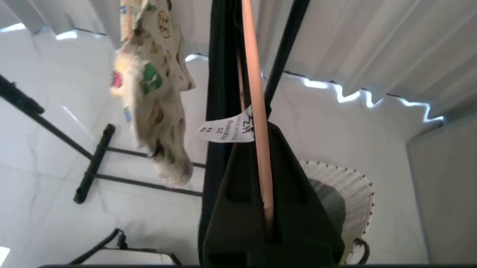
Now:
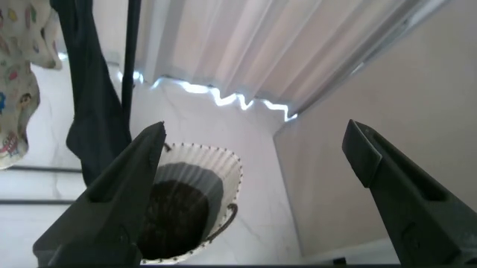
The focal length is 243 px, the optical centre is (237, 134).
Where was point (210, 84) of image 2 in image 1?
[332, 80]
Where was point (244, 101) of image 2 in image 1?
[371, 99]
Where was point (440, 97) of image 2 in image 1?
out of view
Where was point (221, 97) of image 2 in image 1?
[344, 95]
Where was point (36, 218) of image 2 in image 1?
[174, 203]
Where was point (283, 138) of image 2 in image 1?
[421, 147]
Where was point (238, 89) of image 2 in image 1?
[365, 86]
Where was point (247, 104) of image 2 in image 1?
[374, 102]
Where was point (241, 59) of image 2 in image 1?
[375, 53]
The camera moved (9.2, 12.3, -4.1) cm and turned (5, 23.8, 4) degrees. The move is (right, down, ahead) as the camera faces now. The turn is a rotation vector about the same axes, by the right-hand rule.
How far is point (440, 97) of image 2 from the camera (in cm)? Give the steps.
In image 1: out of view, so can't triangulate
Depth: about 86.5 cm
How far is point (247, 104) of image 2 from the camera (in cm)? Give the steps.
In image 1: (374, 102)
Lens distortion: small
Without the rotation = (374, 102) rotated by (-5, -23.8, -4) degrees = (259, 121)
Shift in y = 121 - 104 = 17 px
Pixels from centre = 121 - 134 = -13 px
Depth = (focal length * move down - pixels from centre * move ahead) / shift = (243 * 12.3 - (-13) * (-4.1)) / 17 = (2988.9 - 53.3) / 17 = 2935.6 / 17 = 172.7 cm
